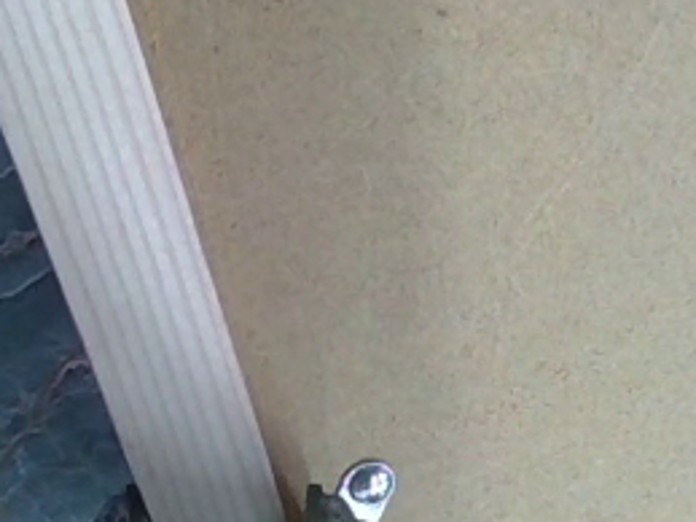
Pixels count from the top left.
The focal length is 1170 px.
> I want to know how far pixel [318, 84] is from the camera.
5.6 inches
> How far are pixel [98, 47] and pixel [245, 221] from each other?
1.2 inches
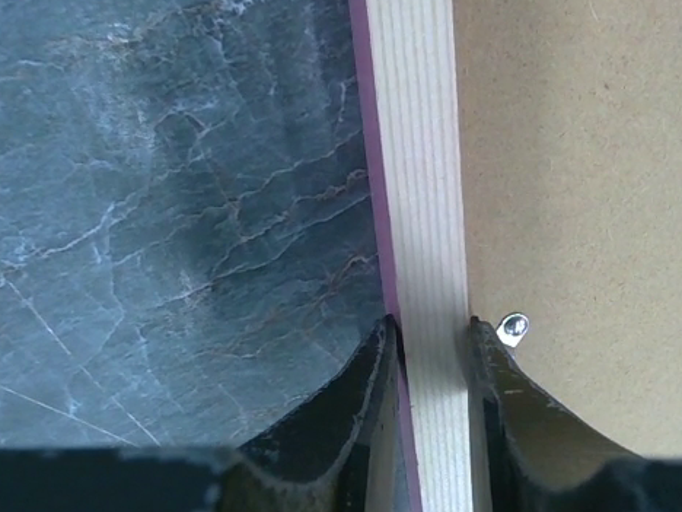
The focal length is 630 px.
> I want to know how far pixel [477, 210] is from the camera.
5.8 inches
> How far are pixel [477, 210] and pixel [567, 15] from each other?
1.9 inches
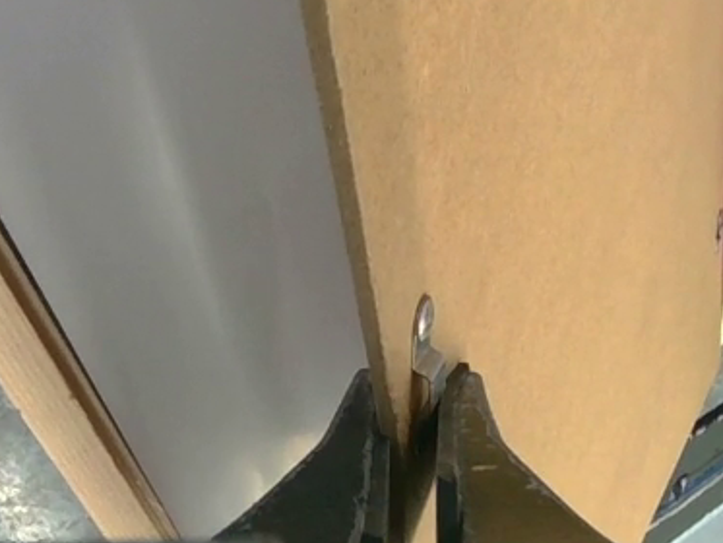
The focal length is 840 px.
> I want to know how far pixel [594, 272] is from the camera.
8.0 inches
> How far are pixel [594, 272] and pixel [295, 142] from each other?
4.5 inches
